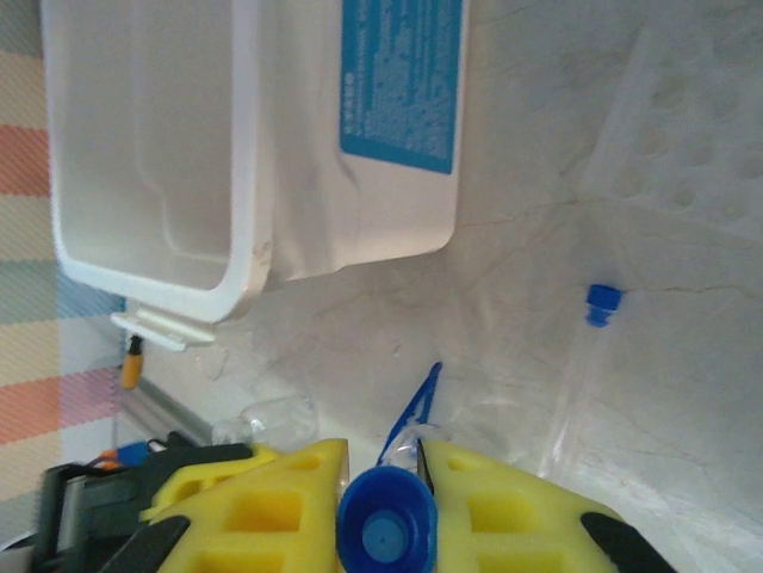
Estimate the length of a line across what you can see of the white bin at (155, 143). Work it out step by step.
True span ≈ 26.2 cm
Opposite edges: (51, 175), (458, 175)
Span in the image = 458 - 51 = 407 px
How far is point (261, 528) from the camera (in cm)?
7.2
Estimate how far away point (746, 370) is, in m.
0.21
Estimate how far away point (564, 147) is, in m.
0.25
